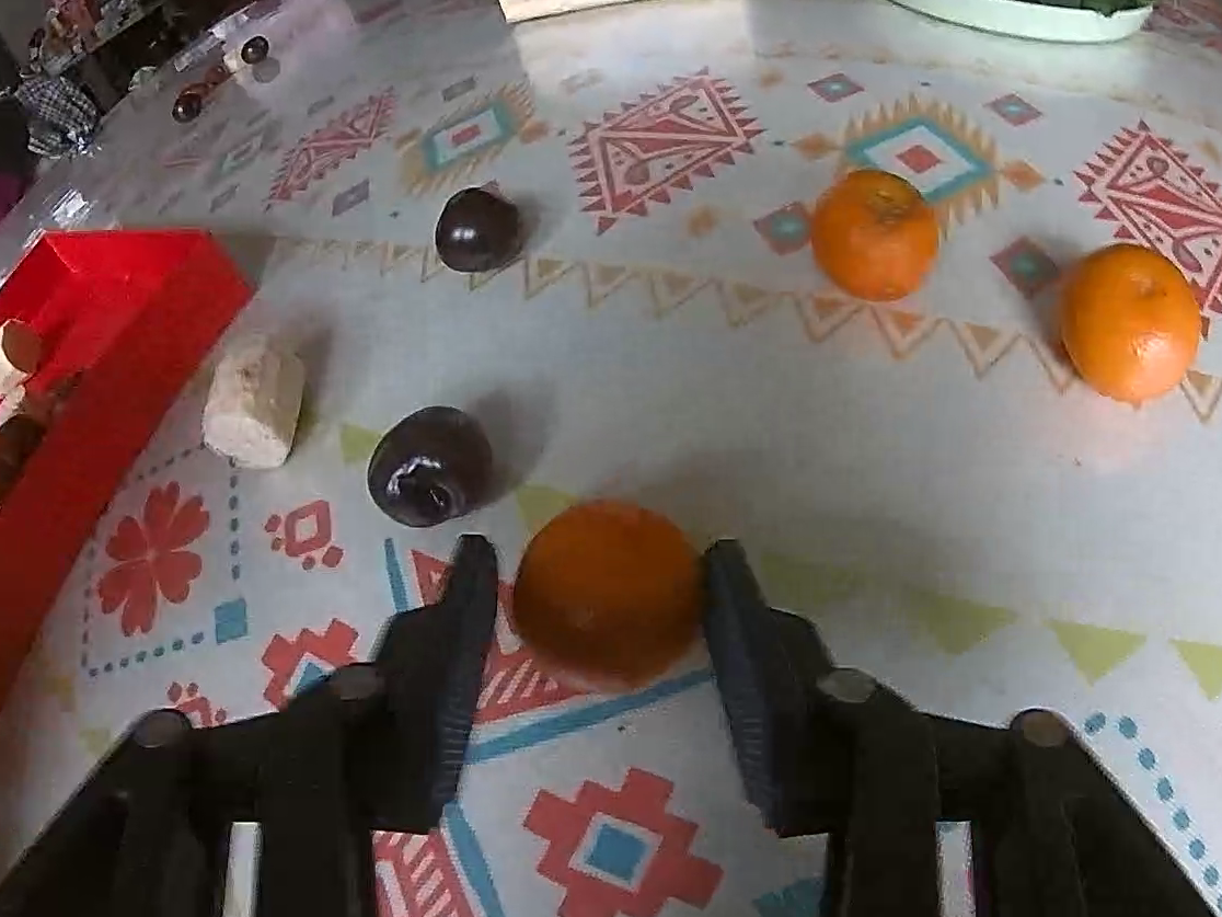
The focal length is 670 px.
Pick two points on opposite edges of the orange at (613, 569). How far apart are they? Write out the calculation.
Actual size ≈ 3.1 cm
Endpoints: (595, 679), (625, 500)
Size in pixels = √((625 − 595)² + (679 − 500)²) = 181 px
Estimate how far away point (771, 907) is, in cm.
8.6
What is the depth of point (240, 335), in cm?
22.9
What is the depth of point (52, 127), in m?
0.867
